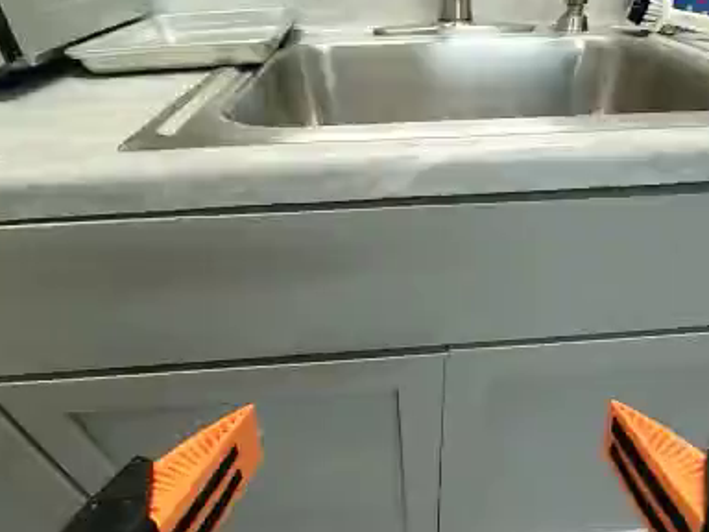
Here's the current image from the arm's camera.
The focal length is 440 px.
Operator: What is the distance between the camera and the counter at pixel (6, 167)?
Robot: The estimated depth of the counter at pixel (6, 167) from the camera is 0.366 m.
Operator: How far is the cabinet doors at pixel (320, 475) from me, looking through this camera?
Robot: Relative to the camera, the cabinet doors at pixel (320, 475) sit at a depth of 0.573 m.
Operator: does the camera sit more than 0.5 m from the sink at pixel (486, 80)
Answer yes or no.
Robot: yes
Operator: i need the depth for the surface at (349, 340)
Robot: The photo places the surface at (349, 340) at a depth of 0.430 m.
